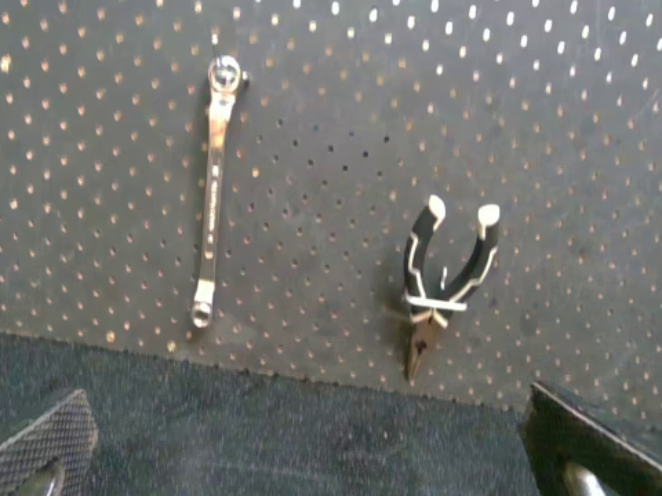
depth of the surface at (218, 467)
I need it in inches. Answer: about 11.3 inches
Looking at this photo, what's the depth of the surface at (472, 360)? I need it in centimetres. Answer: about 38.4 centimetres
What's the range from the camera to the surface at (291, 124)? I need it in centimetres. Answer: about 31.7 centimetres
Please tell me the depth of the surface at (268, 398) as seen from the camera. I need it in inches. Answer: about 14.0 inches
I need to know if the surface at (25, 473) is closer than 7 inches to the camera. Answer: yes
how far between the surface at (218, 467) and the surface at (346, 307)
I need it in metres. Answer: about 0.151 metres
